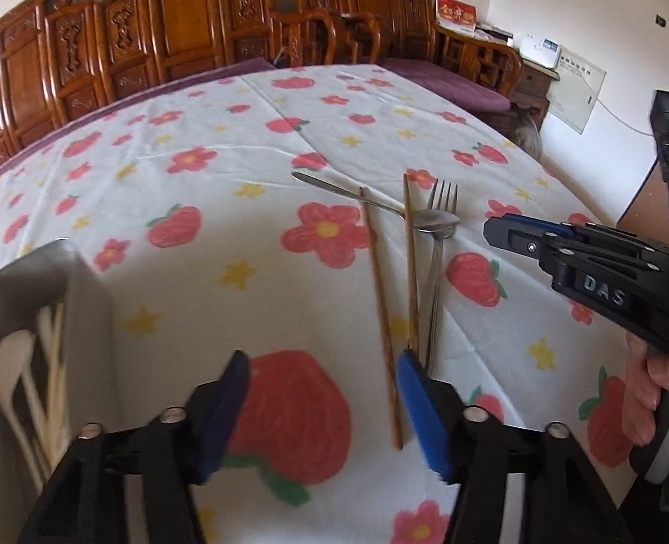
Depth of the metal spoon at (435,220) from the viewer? Approx. 23.7 centimetres
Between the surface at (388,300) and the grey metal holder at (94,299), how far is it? Approx. 18.8 centimetres
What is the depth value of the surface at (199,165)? Approx. 27.7 centimetres
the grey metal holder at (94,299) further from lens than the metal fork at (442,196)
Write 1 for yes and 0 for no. 0
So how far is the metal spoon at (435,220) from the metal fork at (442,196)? Approx. 4.8 centimetres
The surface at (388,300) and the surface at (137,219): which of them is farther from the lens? The surface at (137,219)
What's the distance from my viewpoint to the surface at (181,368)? Approx. 15.2 centimetres
